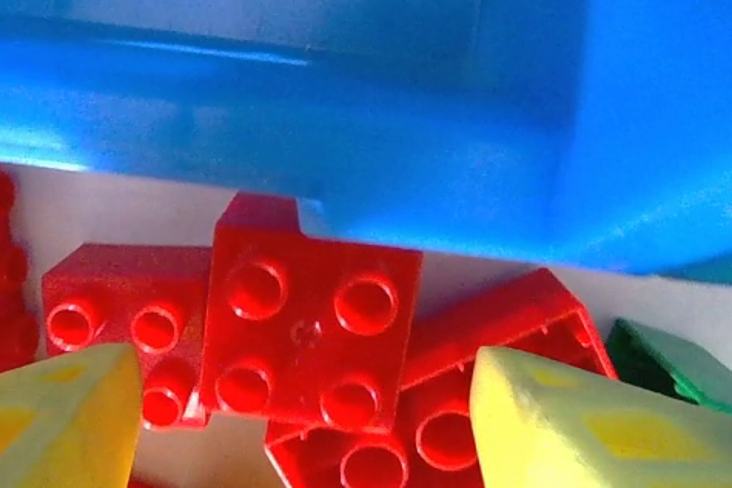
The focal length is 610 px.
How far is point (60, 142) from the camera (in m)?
0.07
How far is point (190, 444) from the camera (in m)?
0.14
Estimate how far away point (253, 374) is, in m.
0.10
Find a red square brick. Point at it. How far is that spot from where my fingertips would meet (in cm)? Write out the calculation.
Where the fingertips would meet: pixel (309, 374), depth ~ 9.4 cm
Red square brick: pixel (307, 320), depth ~ 9.5 cm
Ahead = object depth - fingertip depth = 9.5 - 9.4 = 0.1 cm
Right of the fingertips ~ 0.0 cm
Down from the fingertips ~ -0.8 cm
Total distance = sqrt(ahead**2 + right**2 + down**2) = sqrt(0.1**2 + 0.0**2 + (-0.8)**2) = 0.8 cm
